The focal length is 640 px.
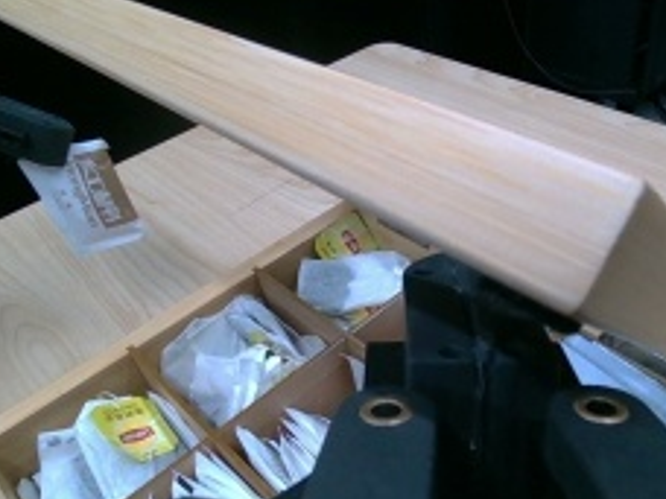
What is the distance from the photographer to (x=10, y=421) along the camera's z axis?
0.899 feet

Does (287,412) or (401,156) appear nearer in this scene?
(401,156)

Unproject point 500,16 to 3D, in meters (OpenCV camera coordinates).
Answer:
(0.466, -0.647, 1.724)

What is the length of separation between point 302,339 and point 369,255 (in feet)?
0.220

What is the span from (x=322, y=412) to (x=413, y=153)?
22.6cm

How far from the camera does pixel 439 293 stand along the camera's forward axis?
9.3cm

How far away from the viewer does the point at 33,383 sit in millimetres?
394

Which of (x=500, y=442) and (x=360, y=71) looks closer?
(x=500, y=442)

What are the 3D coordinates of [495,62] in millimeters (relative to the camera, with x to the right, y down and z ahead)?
(466, -535, 1785)

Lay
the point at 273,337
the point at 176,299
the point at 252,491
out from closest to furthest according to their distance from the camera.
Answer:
the point at 252,491, the point at 273,337, the point at 176,299

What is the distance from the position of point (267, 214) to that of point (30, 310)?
173 mm

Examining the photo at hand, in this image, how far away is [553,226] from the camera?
5.9 cm

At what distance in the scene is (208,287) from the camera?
1.044 ft

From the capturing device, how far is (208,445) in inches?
9.68

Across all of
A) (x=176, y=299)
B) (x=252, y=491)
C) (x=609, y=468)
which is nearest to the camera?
(x=609, y=468)

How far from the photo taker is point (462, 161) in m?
0.066

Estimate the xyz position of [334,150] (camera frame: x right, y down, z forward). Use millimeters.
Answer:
(0, -12, 76)

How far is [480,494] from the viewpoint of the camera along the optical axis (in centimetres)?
7.7

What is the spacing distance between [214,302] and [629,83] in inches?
70.83

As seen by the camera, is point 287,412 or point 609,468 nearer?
point 609,468

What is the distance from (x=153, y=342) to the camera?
0.978ft

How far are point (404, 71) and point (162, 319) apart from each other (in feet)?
1.442

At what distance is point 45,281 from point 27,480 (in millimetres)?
219
